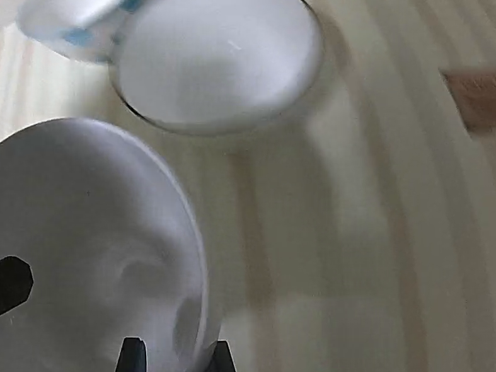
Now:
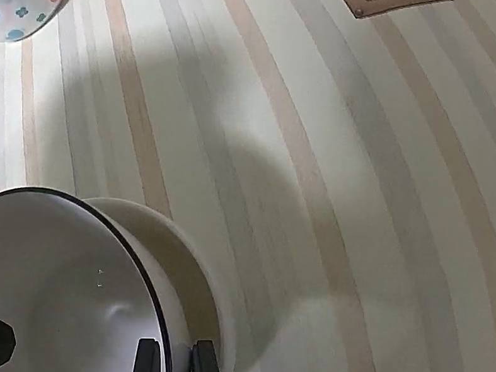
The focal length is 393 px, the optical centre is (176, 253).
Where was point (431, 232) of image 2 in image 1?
out of view
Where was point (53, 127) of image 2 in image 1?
hidden
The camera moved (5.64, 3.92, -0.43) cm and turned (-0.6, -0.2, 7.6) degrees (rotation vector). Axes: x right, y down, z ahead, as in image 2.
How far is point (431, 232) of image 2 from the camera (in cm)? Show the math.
In image 1: out of view, so can't triangulate
Depth: about 15.5 cm
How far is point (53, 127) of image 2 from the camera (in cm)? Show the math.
In image 1: hidden, so can't triangulate
Depth: about 24.5 cm
